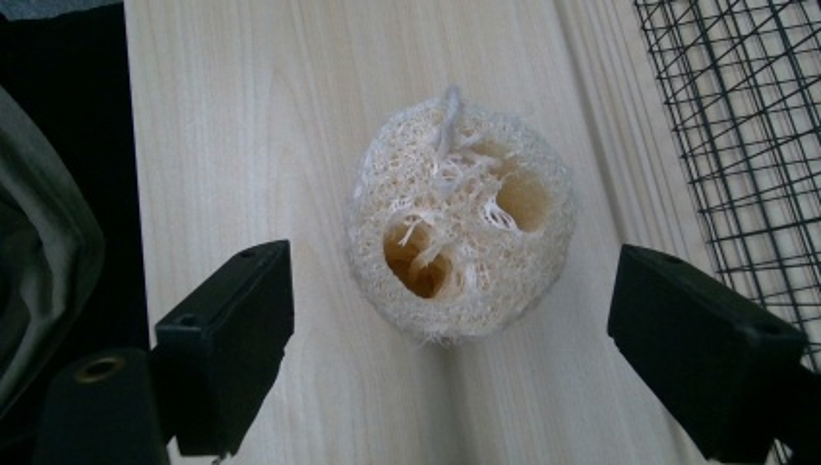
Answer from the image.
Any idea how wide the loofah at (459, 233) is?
5.8 centimeters
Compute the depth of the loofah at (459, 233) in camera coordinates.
10.7 centimeters
